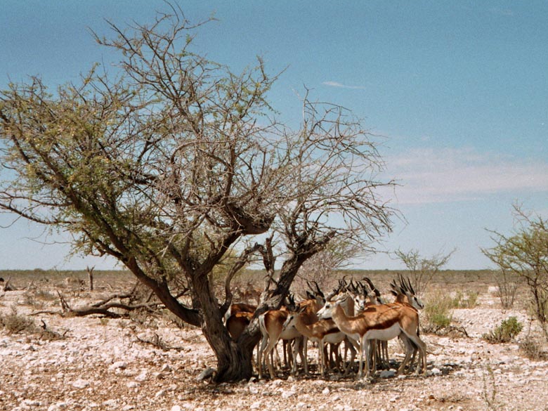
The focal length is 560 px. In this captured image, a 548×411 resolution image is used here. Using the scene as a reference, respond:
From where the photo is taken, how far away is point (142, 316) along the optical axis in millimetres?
17474

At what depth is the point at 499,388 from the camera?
8.94 meters

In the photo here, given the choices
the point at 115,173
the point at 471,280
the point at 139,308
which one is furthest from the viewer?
the point at 471,280

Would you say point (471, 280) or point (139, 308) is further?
point (471, 280)

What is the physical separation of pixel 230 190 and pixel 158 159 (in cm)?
187

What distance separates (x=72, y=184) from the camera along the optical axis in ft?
29.9

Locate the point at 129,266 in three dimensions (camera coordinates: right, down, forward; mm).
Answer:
(-2606, 1103, 10111)

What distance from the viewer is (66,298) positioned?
26513 millimetres

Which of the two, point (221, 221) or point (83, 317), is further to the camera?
point (83, 317)

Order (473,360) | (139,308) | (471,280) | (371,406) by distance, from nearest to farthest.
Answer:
(371,406) < (473,360) < (139,308) < (471,280)

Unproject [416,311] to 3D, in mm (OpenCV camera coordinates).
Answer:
(2718, 2028, 10793)

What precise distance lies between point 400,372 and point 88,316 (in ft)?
41.6

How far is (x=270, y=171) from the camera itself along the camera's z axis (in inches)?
374

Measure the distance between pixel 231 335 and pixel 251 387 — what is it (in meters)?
1.67

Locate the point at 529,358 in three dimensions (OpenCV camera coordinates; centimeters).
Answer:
(539, 323, 1195)

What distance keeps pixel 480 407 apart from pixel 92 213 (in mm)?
6668

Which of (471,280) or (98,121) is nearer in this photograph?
(98,121)

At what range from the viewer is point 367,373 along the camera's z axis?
9.96 meters

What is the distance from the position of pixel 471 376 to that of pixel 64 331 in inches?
412

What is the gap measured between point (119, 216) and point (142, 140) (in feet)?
5.19

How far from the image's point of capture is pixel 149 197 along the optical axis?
10.1 meters

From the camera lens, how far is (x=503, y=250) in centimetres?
1766

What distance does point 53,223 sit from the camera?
390 inches
